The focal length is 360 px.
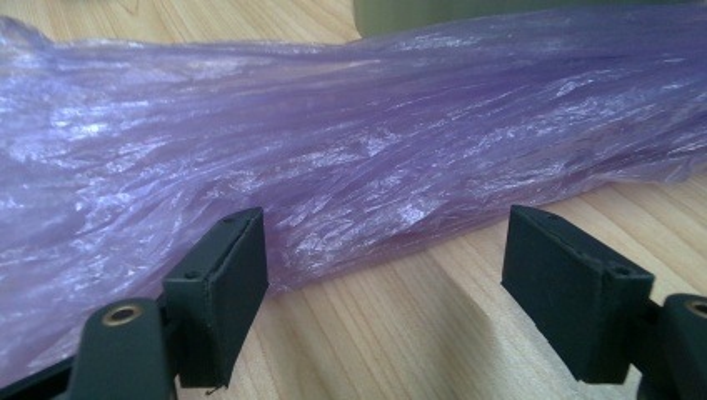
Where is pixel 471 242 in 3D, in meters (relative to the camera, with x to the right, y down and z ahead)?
(0.041, 0.015, 0.124)

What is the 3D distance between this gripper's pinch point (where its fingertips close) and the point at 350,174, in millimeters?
20

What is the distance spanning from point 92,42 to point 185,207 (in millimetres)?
140

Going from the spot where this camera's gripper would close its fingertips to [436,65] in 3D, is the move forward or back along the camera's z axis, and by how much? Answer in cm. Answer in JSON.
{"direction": "forward", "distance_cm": 5.1}

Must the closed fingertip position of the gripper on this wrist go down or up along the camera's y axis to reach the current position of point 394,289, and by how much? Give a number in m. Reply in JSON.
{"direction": "down", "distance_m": 0.022}

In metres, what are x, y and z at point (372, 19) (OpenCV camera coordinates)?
(0.010, -0.089, 0.178)

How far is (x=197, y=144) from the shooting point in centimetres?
13.0

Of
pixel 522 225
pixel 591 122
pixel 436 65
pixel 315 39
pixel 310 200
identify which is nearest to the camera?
pixel 522 225

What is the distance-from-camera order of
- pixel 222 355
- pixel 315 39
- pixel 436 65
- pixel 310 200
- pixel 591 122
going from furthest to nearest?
pixel 315 39 > pixel 436 65 > pixel 591 122 > pixel 310 200 > pixel 222 355

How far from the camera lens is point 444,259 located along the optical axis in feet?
0.40

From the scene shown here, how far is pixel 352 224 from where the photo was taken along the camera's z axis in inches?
4.31

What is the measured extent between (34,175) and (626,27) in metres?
0.25

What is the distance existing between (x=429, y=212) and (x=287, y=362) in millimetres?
61

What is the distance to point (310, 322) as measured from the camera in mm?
110

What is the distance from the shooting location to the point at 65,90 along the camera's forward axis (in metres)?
0.15

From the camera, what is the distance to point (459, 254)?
12.2 centimetres

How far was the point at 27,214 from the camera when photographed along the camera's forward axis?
0.338 feet

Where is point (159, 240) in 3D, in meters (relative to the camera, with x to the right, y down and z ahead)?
(-0.054, 0.011, 0.100)

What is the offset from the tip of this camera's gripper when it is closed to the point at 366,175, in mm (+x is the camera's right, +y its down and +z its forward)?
(-4, -15, 8)

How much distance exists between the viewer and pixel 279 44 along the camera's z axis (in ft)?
0.60

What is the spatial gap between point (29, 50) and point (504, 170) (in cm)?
22.4

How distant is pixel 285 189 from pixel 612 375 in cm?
9.2

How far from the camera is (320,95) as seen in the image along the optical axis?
15.3cm

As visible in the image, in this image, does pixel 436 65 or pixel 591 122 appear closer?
pixel 591 122

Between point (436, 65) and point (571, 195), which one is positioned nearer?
point (571, 195)

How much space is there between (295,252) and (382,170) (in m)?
0.04

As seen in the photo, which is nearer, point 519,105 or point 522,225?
point 522,225
